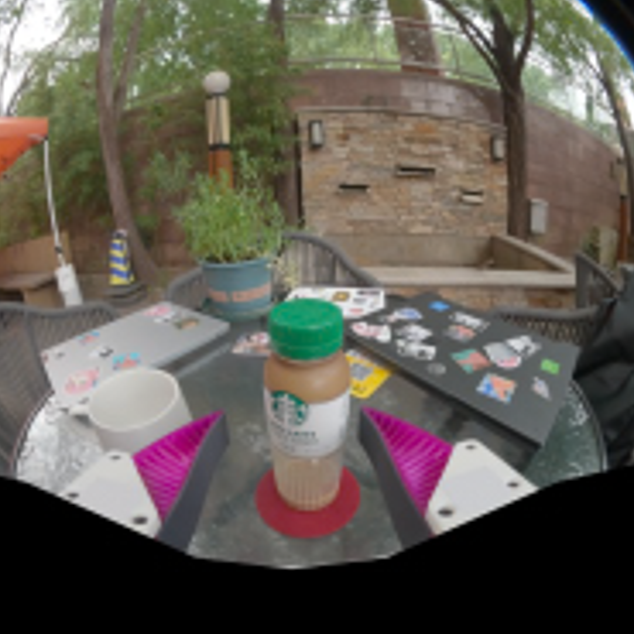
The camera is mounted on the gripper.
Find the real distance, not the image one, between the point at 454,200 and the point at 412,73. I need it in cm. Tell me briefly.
I'd say 166 centimeters.
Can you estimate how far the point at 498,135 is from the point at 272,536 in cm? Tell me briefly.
Roughly 408 centimeters.
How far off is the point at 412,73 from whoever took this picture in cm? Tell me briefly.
Estimated at 253 centimeters.
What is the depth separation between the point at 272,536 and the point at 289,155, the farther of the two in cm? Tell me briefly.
251 centimeters farther.
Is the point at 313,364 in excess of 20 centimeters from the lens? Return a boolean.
false
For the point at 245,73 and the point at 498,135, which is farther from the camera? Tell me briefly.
The point at 498,135 is the more distant one.
